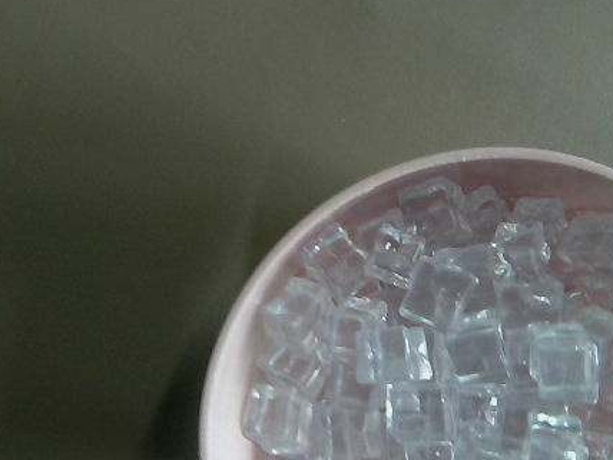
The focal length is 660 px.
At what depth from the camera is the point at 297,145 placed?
0.312 m

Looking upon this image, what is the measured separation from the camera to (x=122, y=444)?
1.101 feet

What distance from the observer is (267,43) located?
0.995ft

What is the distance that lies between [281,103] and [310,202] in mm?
49

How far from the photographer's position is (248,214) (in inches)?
12.48

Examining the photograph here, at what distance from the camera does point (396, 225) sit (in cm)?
26.9

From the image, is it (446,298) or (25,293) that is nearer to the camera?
(446,298)

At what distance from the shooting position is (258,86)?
1.006 feet

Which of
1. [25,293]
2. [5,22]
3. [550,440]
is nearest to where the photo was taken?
[550,440]

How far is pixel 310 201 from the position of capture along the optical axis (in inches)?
12.48

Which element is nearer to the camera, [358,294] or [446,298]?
[446,298]

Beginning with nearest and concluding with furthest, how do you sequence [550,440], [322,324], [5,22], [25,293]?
[550,440]
[322,324]
[5,22]
[25,293]

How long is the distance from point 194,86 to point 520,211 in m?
0.156

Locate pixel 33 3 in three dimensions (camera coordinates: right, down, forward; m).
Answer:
(-0.123, -0.102, 0.297)

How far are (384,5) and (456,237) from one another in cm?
11.4

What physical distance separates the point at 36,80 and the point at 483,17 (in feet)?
0.684

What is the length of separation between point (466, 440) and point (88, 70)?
0.231 m

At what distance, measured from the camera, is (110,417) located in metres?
0.333

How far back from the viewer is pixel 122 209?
31.5 centimetres

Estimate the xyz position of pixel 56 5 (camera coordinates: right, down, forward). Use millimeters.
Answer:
(-113, -102, 297)

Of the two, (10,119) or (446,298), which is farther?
(10,119)

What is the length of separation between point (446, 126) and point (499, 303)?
9.3 cm

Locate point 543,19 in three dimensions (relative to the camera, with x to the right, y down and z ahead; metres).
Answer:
(0.111, -0.098, 0.305)
